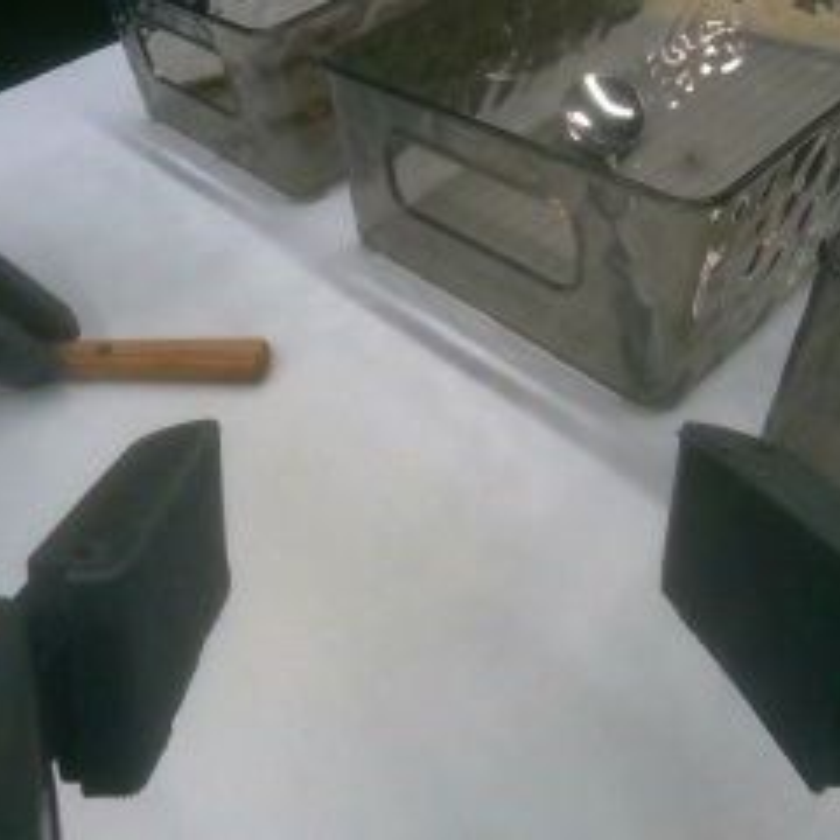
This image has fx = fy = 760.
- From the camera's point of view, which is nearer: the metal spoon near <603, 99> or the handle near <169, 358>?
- the handle
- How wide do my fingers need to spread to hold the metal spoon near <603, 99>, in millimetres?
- 36 mm
